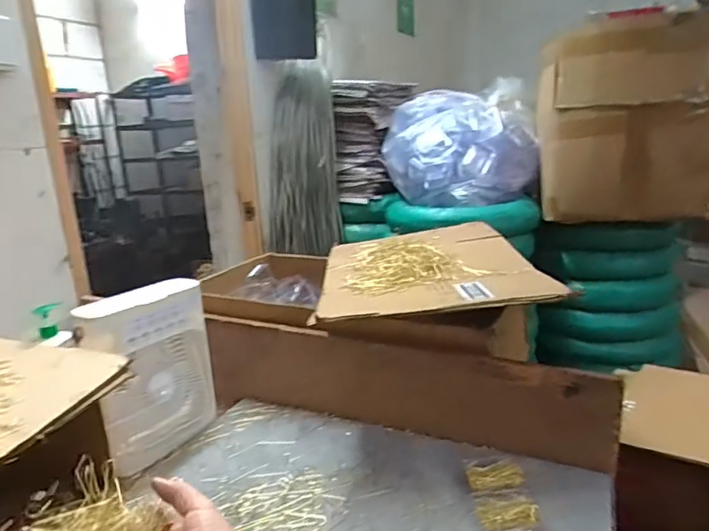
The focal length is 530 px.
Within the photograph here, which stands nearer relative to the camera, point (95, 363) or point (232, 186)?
point (95, 363)

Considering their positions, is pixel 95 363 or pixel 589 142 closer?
pixel 95 363

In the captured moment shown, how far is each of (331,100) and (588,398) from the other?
4.452 feet

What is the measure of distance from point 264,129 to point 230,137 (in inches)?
4.58

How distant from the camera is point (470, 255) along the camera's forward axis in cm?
104.6

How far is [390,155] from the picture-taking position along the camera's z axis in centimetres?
170.4

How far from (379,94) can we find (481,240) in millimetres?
894

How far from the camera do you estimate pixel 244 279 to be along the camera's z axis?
3.905ft

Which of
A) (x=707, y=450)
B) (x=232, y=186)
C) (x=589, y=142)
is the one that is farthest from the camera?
(x=232, y=186)

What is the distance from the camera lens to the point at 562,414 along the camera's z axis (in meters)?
0.752

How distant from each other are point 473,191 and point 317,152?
576 mm

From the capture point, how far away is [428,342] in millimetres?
806

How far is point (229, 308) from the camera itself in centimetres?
94.8

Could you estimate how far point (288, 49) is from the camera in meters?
1.748

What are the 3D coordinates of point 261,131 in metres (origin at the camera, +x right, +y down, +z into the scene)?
(-0.311, -0.449, 1.763)

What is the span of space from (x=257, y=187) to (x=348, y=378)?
104.5 cm

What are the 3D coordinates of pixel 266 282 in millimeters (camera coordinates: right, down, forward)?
(-196, 39, 1177)

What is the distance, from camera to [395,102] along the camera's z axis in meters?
1.824

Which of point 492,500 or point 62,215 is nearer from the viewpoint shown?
point 492,500

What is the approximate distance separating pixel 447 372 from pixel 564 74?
101.2cm

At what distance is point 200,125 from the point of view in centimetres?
183.9

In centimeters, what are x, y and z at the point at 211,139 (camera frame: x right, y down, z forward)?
(-49.3, -43.5, 181.8)

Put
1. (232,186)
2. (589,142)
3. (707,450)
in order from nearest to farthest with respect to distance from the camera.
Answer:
(707,450) → (589,142) → (232,186)
